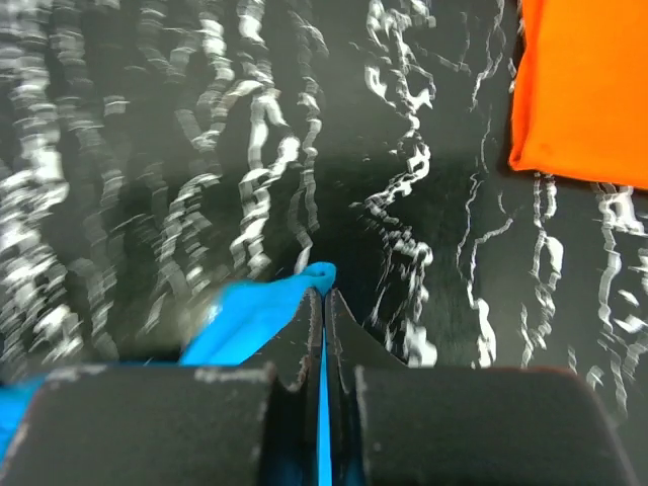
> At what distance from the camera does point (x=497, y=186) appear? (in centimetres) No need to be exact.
Estimated at 31 cm.
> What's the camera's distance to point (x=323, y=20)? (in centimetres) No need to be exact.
33 cm from the camera.
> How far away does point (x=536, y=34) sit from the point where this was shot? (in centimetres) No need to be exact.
Its depth is about 29 cm.
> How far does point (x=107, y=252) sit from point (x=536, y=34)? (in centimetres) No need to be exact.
About 39 cm, straight-line.
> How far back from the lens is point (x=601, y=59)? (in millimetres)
Somewhere near 280 mm.
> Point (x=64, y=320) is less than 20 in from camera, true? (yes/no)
yes
